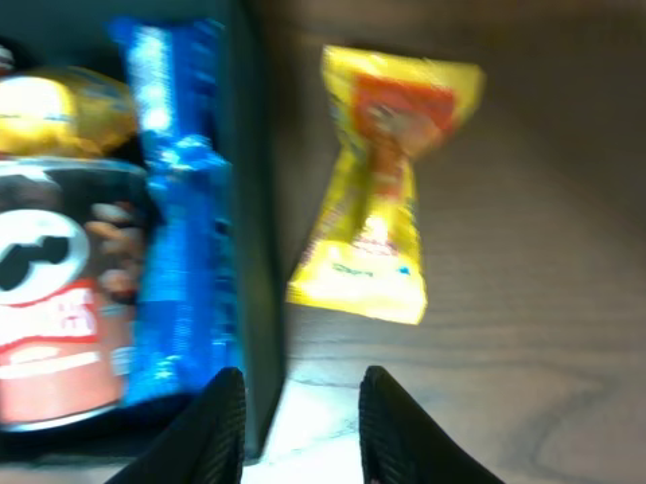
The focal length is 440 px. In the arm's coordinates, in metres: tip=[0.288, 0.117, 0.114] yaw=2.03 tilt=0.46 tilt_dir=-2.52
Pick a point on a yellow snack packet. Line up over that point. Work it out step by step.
Yellow snack packet: pixel (382, 182)
Spot straight below the gripper: (319, 313)
Error right in the image ≈ 0.029 m
Error up in the image ≈ 0.063 m
Image right, in the arm's axes = (cos(yaw), sin(yaw)) = (cos(2.03), sin(2.03)) = (-0.443, 0.896)
Image up, in the arm's axes = (-sin(yaw), cos(yaw)) = (-0.896, -0.443)
Move = error right · image right + error up · image up = 0.029 · (-0.443, 0.896) + 0.063 · (-0.896, -0.443) = (-0.069, -0.002) m
New position = tip + move = (0.288, 0.117) + (-0.069, -0.002) = (0.219, 0.115) m
Length of the move = √((-0.069)² + (-0.002)²) = 0.069 m
Lined up before the move (within 0.02 m)? 0.069 ≥ 0.02, so no
